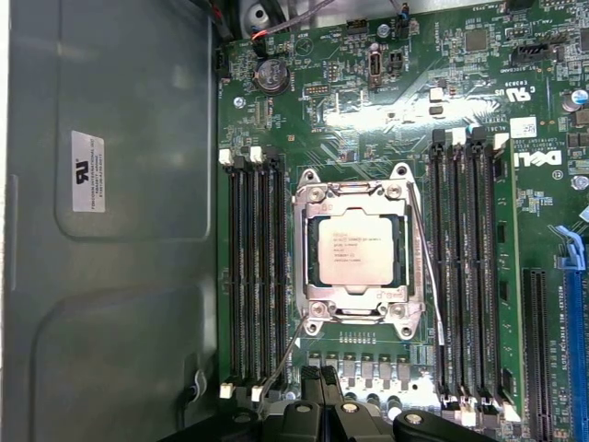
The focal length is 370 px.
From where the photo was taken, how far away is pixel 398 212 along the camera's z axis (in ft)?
0.687

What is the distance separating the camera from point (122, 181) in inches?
6.28

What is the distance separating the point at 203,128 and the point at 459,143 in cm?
15.3

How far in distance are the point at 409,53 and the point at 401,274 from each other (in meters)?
0.132

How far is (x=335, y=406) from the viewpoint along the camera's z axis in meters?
0.106

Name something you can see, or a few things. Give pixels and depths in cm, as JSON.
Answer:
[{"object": "cpu cover", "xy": [355, 190], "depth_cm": 21.6}, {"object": "locking lever", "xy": [281, 362], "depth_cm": 22.6}]

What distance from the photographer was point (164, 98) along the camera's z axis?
19.2cm

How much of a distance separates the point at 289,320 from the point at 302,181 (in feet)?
0.286

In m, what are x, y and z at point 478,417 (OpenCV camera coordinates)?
(0.096, 0.100, 0.188)

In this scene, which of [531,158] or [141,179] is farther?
[531,158]

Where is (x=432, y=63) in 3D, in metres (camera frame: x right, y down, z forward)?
(0.082, -0.096, 0.215)

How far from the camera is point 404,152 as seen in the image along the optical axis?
0.216m

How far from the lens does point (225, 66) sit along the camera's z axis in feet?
0.792

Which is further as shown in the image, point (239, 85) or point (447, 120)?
point (239, 85)

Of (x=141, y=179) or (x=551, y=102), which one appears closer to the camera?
(x=141, y=179)

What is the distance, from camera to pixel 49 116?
0.123 metres

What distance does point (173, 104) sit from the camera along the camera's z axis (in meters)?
0.201

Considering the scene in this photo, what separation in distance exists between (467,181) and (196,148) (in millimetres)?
160
